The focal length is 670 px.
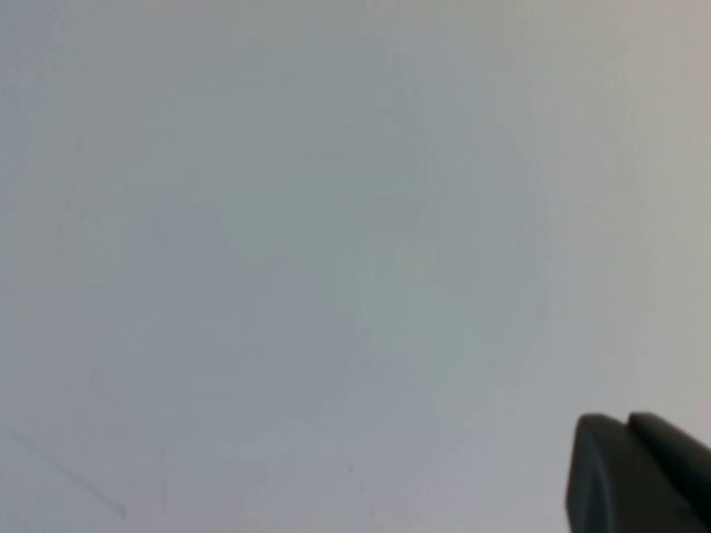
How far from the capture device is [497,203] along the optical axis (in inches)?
20.60

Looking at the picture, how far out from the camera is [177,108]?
0.526m

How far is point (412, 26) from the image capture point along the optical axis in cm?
51.5

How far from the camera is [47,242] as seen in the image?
1.767 ft

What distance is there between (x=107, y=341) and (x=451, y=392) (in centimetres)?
28.0

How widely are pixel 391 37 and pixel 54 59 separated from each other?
0.853 ft

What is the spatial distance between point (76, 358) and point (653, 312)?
459mm

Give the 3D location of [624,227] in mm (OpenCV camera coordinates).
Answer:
(209, -42, 523)

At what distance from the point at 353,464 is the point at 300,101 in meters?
0.294

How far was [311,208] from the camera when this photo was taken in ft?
1.726

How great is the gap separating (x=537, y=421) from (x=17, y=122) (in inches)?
18.59

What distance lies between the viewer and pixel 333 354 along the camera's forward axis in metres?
0.536

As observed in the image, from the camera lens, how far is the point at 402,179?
1.720 feet

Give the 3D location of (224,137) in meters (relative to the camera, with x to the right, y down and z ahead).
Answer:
(-0.100, -0.112, 0.527)

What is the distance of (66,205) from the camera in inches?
21.21

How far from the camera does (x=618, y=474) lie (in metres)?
0.094

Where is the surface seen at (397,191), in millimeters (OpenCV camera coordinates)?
(34, -70, 526)

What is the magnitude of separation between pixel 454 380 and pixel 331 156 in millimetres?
201
